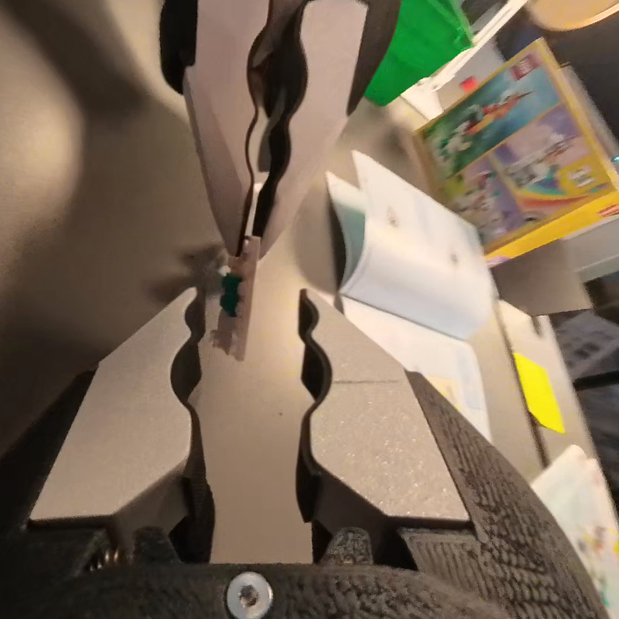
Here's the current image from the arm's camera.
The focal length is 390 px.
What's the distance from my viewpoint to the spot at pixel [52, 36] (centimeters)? 19.6 cm or so.
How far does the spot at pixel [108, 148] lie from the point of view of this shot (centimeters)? 19.4 cm or so.
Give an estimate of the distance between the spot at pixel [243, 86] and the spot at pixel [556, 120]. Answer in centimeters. ~39.2 cm
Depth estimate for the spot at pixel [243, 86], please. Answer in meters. The spot at pixel [243, 86] sits about 0.137 m away.
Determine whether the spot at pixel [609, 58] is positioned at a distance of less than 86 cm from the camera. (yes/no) No.
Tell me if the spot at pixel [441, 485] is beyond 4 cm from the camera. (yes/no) Yes.
